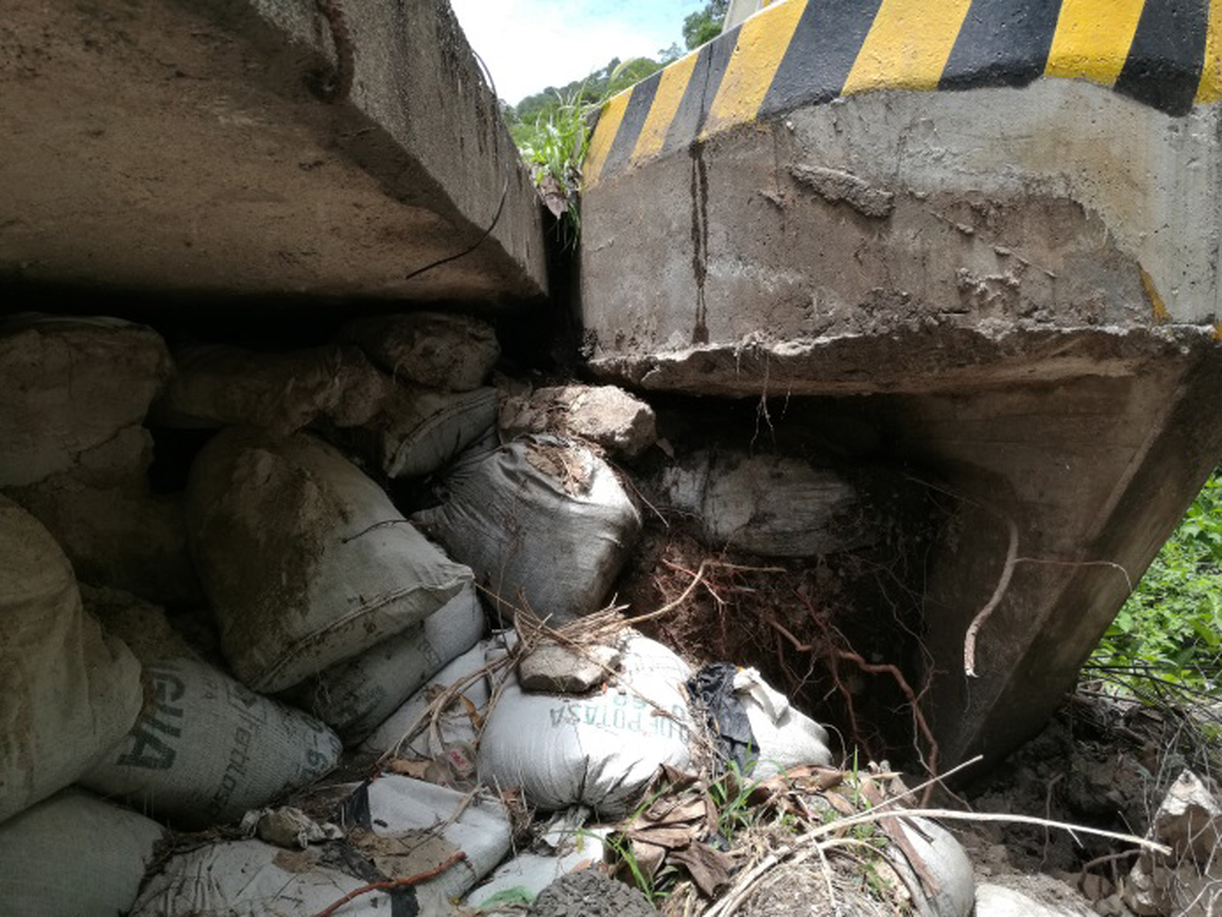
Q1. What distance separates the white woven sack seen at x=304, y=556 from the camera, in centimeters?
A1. 193.2 cm

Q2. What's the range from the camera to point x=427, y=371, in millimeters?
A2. 2390 mm

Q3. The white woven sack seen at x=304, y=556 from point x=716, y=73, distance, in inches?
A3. 53.8 in

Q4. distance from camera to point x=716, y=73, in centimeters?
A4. 210.1 cm

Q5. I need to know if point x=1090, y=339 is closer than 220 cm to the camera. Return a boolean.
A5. True

